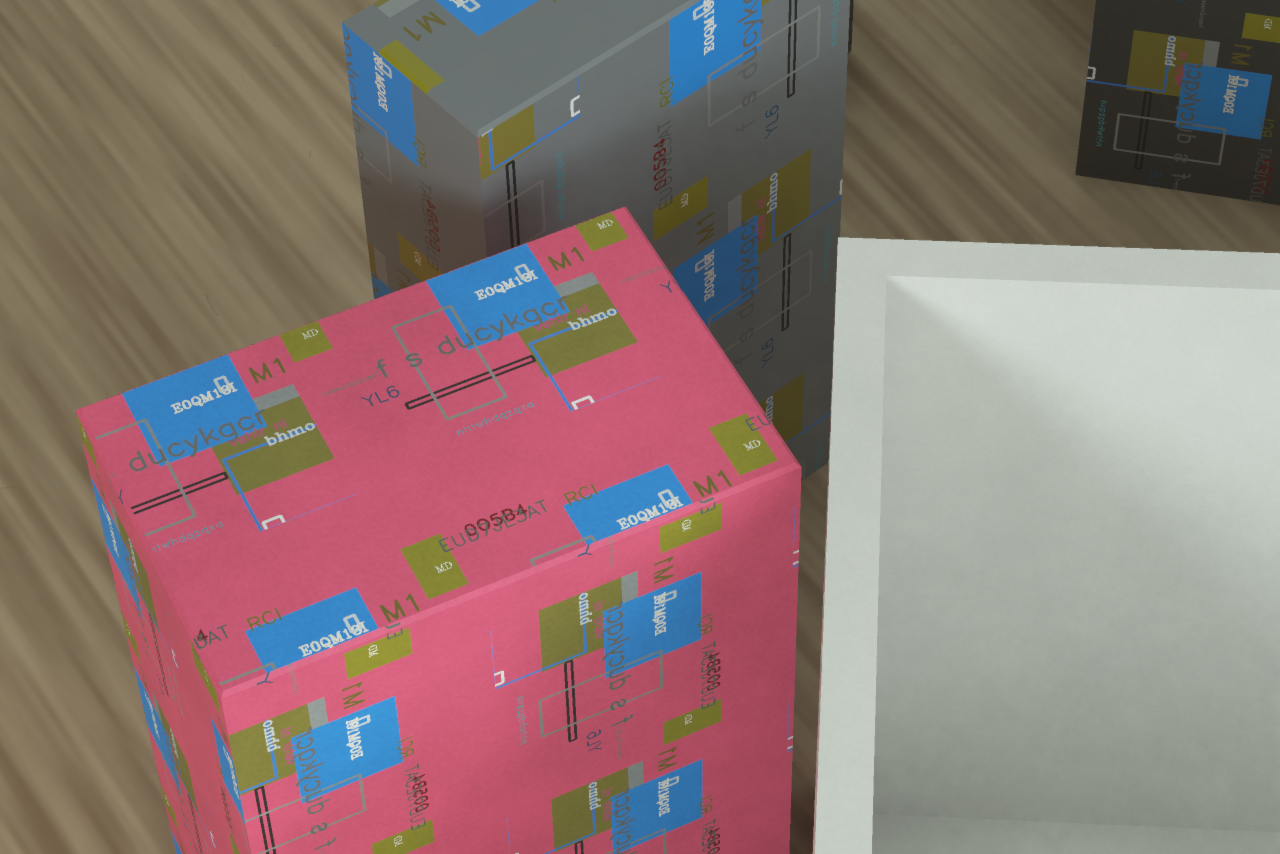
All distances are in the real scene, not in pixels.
Q: What distance separates the spot at (1227, 654) from the spot at (405, 481)?
A: 18.3 cm
Q: Depth estimate for the spot at (274, 735), please.
A: 54.7 cm
Q: Tell me the distance from the viewpoint to the spot at (707, 643).
A: 58.7 cm
